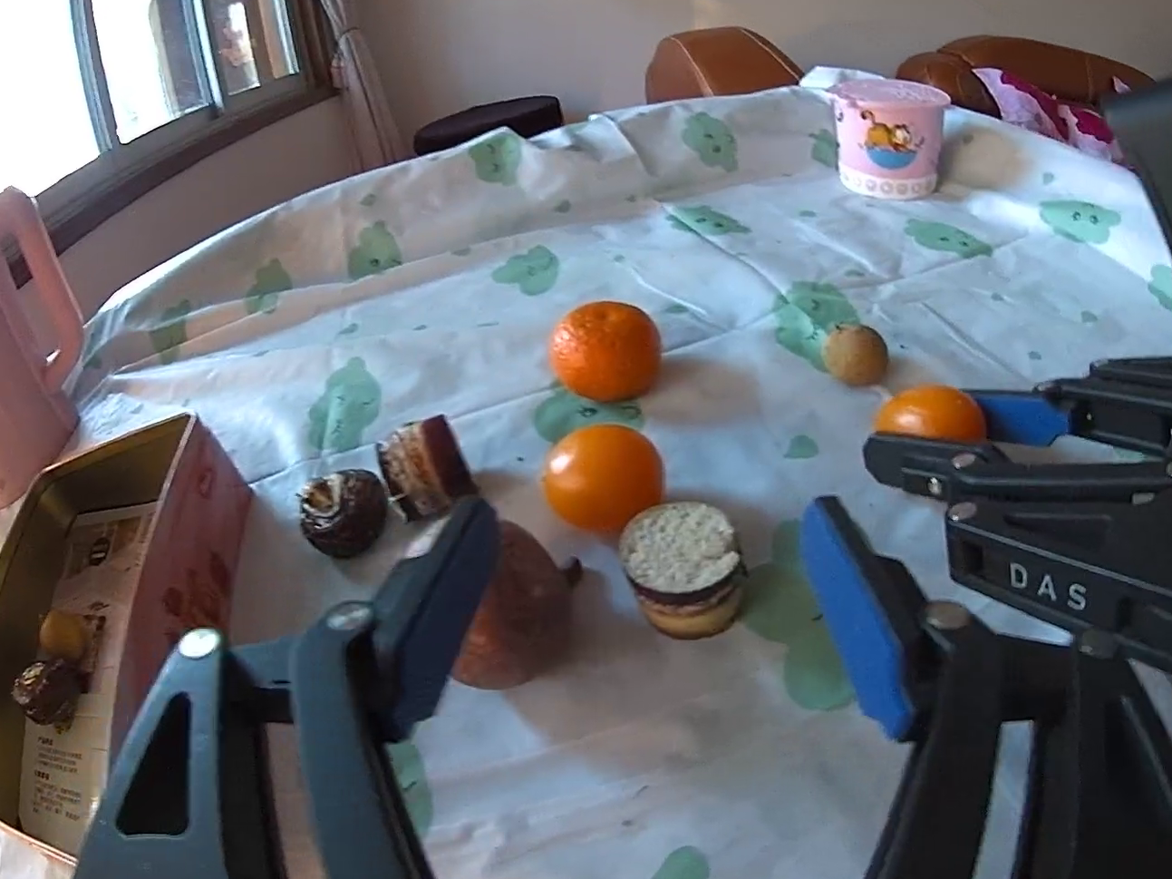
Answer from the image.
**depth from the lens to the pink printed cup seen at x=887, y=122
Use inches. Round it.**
14 in.

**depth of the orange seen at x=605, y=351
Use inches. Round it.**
9 in.

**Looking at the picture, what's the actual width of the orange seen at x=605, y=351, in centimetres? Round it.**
5 cm.

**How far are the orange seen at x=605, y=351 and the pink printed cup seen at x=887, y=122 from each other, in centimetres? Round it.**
30 cm.

